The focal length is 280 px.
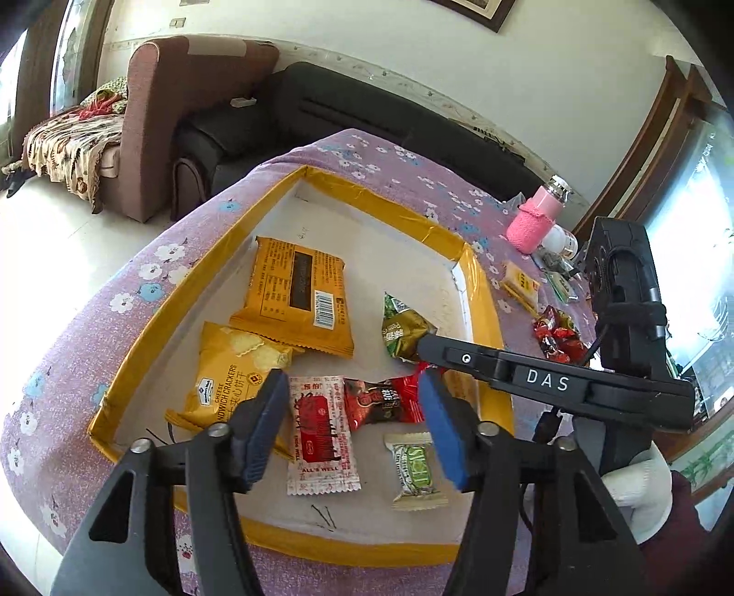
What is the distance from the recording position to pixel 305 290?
19.6 centimetres

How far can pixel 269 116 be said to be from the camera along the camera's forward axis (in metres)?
1.254

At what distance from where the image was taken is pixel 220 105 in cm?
106.6

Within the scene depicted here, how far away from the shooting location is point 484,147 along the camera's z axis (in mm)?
1309

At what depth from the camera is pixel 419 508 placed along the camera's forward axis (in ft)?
0.421

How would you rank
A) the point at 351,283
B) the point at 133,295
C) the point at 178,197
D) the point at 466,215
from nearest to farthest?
the point at 133,295 < the point at 351,283 < the point at 466,215 < the point at 178,197

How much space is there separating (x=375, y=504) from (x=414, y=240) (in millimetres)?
281

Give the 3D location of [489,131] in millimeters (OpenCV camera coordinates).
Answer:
(843, -1046, 1374)

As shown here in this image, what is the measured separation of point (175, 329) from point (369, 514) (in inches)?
6.17

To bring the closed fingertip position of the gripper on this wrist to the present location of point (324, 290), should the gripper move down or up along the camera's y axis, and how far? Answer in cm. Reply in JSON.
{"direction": "up", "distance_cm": 4.2}

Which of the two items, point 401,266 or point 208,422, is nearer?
point 208,422

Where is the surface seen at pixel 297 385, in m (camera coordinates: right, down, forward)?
(-0.033, 0.050, 0.160)

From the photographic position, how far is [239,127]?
1.061m

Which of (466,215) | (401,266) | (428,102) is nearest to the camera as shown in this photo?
(401,266)

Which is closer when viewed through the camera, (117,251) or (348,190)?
(348,190)

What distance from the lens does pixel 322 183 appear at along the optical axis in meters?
0.302

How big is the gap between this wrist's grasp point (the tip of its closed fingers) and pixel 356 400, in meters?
0.045

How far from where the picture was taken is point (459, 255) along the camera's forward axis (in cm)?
32.8

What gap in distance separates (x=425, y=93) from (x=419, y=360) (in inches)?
68.33

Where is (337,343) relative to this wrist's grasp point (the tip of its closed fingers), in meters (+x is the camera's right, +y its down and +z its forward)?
(-0.010, -0.007, 0.055)

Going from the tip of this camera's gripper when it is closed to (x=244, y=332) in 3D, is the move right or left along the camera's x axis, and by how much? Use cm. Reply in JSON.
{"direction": "left", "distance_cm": 6.4}

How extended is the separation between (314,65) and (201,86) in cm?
69.3

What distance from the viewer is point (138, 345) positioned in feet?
0.345

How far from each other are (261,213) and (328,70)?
1.593 m

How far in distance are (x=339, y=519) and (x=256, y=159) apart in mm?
1342

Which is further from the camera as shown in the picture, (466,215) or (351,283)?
(466,215)

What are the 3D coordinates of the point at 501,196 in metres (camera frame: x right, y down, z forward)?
(0.855, -0.604, 1.398)
